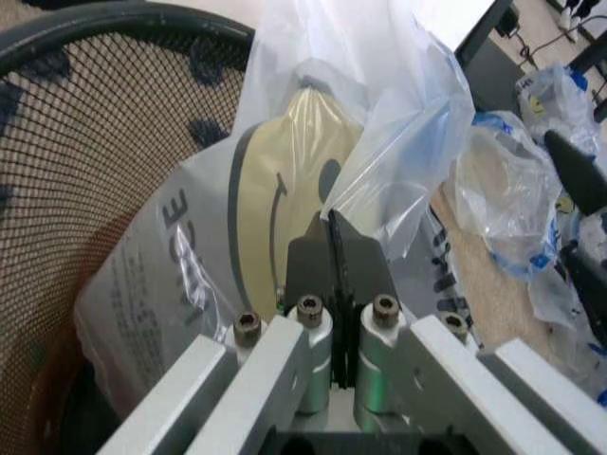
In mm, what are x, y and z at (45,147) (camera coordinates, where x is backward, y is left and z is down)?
(-343, 290, -70)

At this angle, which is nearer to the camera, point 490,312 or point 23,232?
point 23,232

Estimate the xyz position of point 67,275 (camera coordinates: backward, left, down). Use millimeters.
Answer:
(-313, 242, 36)

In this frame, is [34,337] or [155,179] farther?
[155,179]

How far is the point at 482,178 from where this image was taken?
0.700 metres

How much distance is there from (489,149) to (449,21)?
0.801ft

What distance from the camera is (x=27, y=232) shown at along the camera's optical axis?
307mm

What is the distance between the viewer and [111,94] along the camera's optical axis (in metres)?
0.407

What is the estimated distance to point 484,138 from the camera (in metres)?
0.703

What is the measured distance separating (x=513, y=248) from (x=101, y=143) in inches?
31.70

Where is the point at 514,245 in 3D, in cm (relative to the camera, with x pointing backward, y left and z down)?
(-69.1, -48.3, 2.8)

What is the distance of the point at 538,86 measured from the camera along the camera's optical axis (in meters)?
1.026

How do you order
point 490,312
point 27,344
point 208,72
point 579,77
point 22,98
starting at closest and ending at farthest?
point 27,344, point 22,98, point 208,72, point 490,312, point 579,77

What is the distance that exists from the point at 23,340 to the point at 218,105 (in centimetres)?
33.5

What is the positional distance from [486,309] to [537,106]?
681mm

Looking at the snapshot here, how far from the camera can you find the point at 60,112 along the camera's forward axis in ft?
1.197

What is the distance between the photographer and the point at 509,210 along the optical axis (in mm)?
683

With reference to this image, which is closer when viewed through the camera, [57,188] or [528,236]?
[57,188]

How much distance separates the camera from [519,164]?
26.92 inches

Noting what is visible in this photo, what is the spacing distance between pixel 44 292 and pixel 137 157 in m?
0.157

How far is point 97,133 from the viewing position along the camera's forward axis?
379 millimetres

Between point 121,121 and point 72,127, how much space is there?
0.055 metres

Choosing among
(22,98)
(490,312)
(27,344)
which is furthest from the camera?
(490,312)
